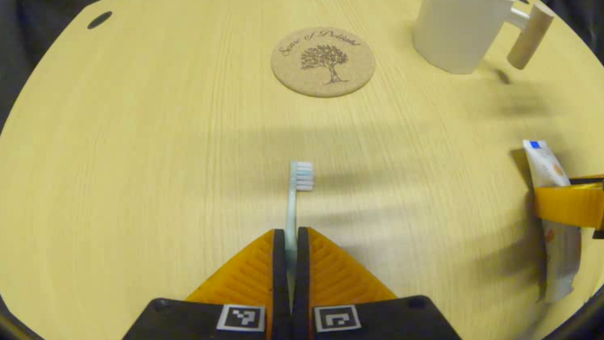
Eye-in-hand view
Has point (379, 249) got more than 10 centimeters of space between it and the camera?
Yes
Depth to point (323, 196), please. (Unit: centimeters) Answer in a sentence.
Along the camera's viewing axis, point (323, 196) is 17.0 centimeters out.
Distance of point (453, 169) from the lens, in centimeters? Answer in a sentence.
Point (453, 169) lies at roughly 17.2 centimeters from the camera.
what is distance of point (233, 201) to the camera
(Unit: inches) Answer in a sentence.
In camera coordinates, point (233, 201) has a depth of 6.7 inches.
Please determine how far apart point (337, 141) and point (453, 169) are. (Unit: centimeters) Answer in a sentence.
A straight line from point (337, 141) to point (453, 169) would be 9.3 centimeters long.
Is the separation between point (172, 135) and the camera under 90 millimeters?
No
